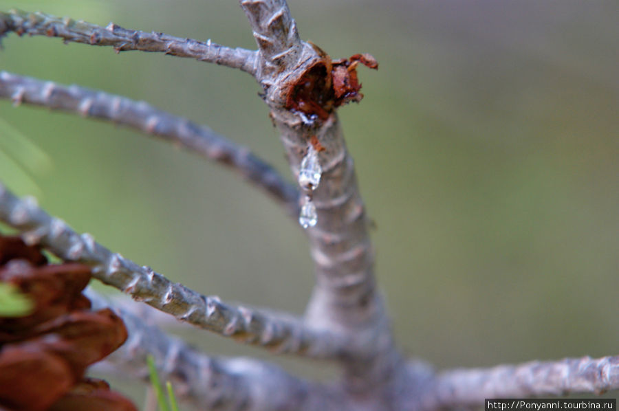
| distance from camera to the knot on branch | 0.132 m. |
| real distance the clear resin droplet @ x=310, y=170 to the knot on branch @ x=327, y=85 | 0.016 m. |
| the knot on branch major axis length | 0.018 m. |
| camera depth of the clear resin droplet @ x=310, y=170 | 0.136 m. |
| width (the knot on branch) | 0.012 m. |
